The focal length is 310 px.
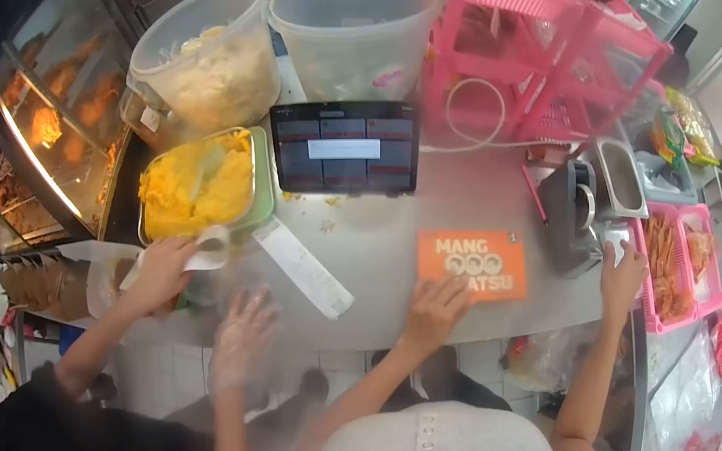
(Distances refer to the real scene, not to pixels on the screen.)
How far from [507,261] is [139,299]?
56.9 cm

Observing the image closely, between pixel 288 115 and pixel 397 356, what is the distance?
0.415 metres

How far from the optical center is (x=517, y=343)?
2.280ft

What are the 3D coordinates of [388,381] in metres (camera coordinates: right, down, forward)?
(0.035, 0.221, 0.394)

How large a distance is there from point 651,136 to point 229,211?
0.944 m

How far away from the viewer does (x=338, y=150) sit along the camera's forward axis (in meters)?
0.508

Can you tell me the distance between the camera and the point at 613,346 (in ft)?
0.895

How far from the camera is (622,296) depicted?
0.280 m

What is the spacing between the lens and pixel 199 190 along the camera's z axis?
19.80 inches

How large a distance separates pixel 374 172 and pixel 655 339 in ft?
2.317

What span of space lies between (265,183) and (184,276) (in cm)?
23.0

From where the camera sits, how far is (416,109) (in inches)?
18.62

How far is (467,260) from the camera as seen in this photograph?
17.54 inches

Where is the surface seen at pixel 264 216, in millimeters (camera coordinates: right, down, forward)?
(-174, -18, 533)

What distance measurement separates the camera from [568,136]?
552 millimetres

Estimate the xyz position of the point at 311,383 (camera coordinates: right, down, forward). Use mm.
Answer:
(-215, 632, 1114)

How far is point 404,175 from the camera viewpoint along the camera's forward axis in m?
0.525

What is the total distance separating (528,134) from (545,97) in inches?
4.06
